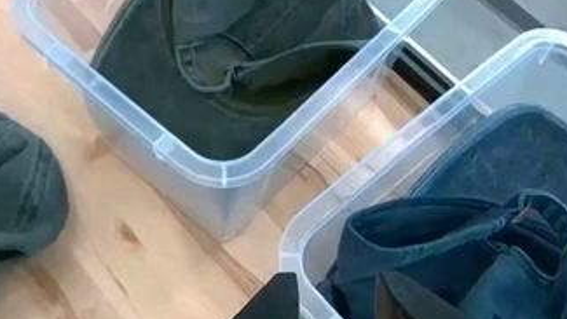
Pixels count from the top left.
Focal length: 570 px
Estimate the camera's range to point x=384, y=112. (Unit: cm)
50.4 cm

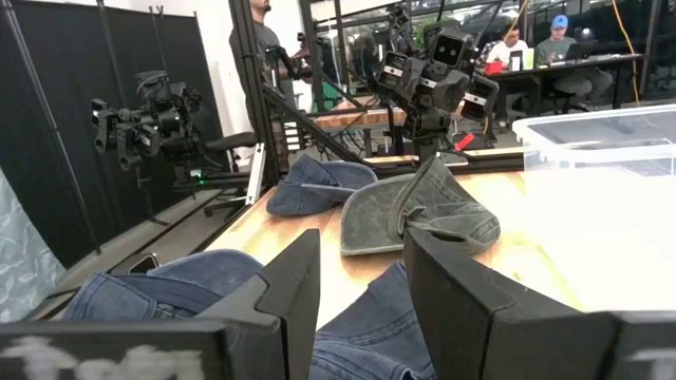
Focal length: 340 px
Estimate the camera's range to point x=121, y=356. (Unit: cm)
3.6 cm

